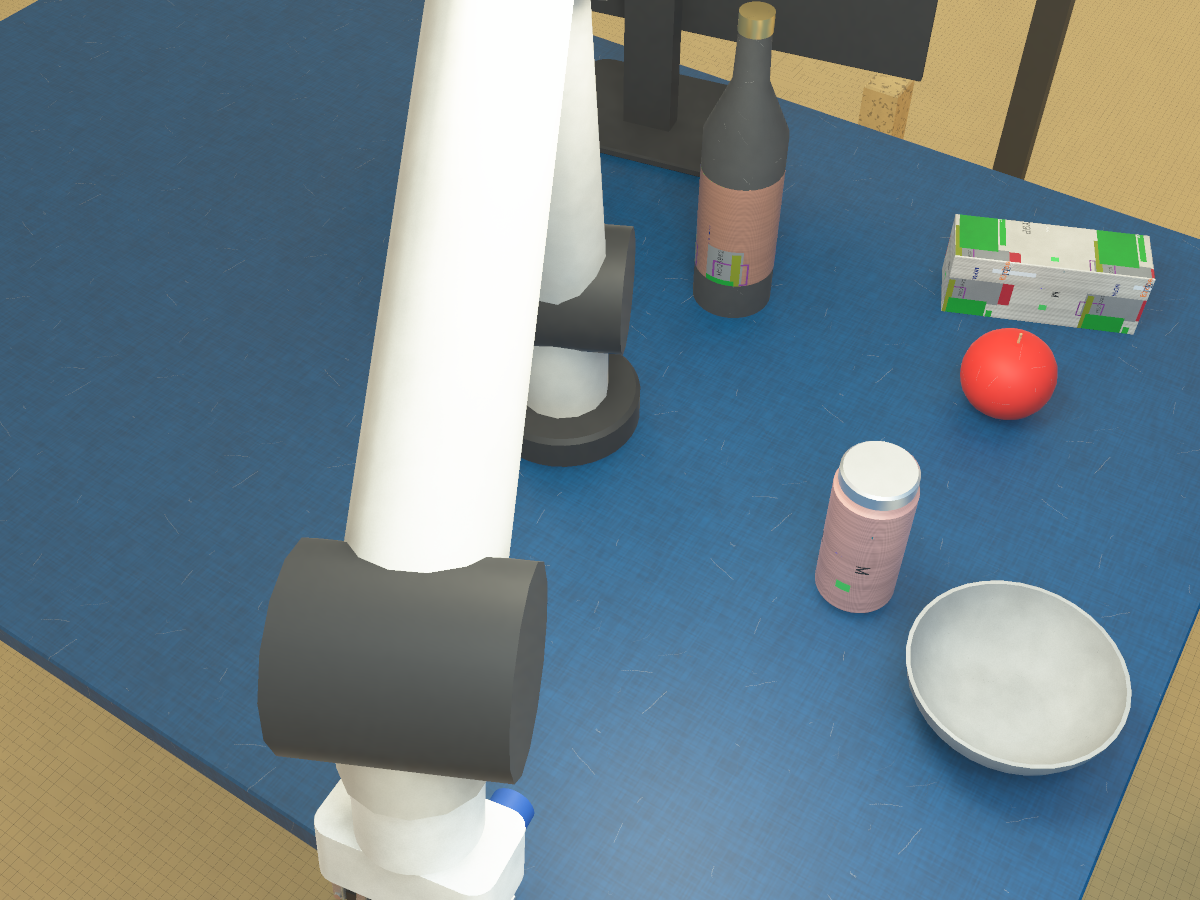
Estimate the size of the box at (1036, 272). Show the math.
Real span: about 18.7 cm
Edge pixels: (944, 261), (1152, 286)
Apparent span = sqrt((1152 - 944)^2 + (286 - 261)^2) = 209 px
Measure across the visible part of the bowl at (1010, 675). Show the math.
Real span: about 15.8 cm
Edge pixels: (912, 626), (1120, 730)
Apparent span = sqrt((1120 - 912)^2 + (730 - 626)^2) = 233 px
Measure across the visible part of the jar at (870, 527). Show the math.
Real span: about 6.2 cm
Edge pixels: (826, 516), (908, 537)
Apparent span = sqrt((908 - 826)^2 + (537 - 516)^2) = 85 px
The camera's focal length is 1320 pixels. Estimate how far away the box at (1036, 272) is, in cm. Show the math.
Distance = focal length * real span / apparent span = 1320 * 18.7 / 209 = 118.1 cm
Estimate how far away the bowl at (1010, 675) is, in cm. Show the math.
Distance = focal length * real span / apparent span = 1320 * 15.8 / 233 = 89.5 cm
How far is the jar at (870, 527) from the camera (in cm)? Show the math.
Distance = focal length * real span / apparent span = 1320 * 6.2 / 85 = 96.3 cm
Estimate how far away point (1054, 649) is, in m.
0.994
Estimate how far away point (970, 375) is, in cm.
114.9
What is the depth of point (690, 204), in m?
1.391
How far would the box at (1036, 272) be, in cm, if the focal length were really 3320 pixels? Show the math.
Distance = focal length * real span / apparent span = 3320 * 18.7 / 209 = 297.1 cm
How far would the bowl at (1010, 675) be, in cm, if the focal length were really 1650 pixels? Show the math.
Distance = focal length * real span / apparent span = 1650 * 15.8 / 233 = 111.9 cm
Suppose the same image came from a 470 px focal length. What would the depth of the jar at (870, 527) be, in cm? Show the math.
Distance = focal length * real span / apparent span = 470 * 6.2 / 85 = 34.3 cm
